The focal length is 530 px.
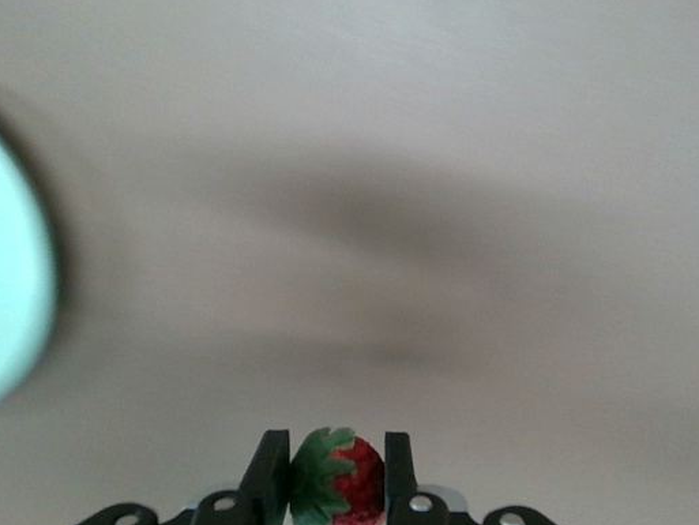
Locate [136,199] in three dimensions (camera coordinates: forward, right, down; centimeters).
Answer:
(27.3, -10.9, -3.2)

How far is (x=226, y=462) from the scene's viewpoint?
1.046 feet

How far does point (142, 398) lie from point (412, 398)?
0.512 ft

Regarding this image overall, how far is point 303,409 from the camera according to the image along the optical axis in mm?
304

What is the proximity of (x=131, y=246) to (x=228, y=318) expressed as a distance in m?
0.063

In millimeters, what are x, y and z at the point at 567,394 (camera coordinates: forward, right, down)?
(288, 121, 73)

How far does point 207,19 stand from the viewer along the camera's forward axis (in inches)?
9.64

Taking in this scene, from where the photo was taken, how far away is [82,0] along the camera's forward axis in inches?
9.71

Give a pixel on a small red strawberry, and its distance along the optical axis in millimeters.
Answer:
(339, 488), 140 millimeters

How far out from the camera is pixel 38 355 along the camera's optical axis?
0.306m

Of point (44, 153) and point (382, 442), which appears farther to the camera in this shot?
point (382, 442)

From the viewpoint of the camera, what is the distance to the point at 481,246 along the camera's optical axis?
0.266 m

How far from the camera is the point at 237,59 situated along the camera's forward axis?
9.80 inches

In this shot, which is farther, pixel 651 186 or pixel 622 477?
pixel 622 477

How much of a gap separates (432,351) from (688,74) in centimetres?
18.1

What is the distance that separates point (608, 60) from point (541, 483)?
0.234 meters

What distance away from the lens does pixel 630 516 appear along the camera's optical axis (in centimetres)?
30.9

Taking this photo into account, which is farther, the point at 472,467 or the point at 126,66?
the point at 472,467
